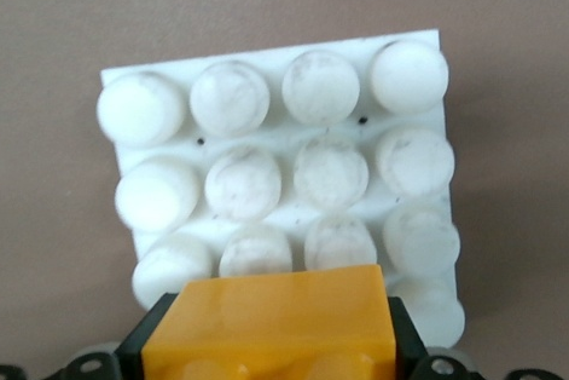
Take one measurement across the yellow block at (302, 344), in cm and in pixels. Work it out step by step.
Real span ≈ 6.3 cm
Endpoints: (145, 344), (395, 344)
Apparent span = 395 − 145 = 250 px
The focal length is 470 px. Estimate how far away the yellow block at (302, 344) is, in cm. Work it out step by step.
Distance from the camera = focal length × real span ÷ apparent span = 470 × 6.3 ÷ 250 = 11.8 cm
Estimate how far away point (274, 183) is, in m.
0.167
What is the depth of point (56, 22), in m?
0.173
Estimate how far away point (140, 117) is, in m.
0.161
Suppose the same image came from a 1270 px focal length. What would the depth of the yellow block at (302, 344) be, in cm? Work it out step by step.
Distance from the camera = focal length × real span ÷ apparent span = 1270 × 6.3 ÷ 250 = 32.0 cm
